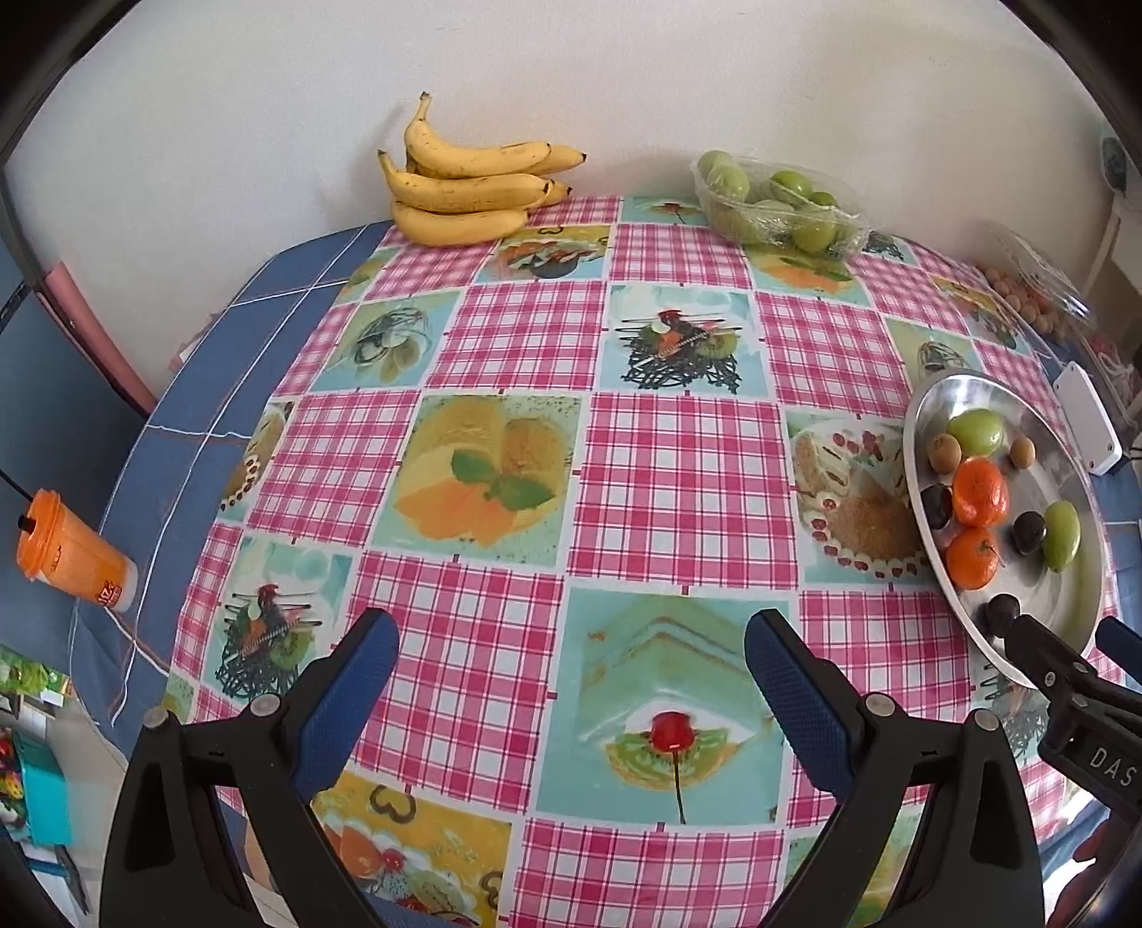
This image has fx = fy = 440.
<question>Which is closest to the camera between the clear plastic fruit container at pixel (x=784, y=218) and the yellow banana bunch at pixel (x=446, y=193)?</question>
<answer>the clear plastic fruit container</answer>
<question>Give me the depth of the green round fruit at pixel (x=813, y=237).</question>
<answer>around 32.5 centimeters</answer>
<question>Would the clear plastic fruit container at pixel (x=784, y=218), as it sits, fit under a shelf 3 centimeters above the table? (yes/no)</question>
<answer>no</answer>
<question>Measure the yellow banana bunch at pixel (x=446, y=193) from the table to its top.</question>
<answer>around 11.8 centimeters</answer>
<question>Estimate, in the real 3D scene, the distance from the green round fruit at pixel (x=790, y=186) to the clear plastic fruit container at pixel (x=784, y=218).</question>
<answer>around 5.9 centimeters</answer>
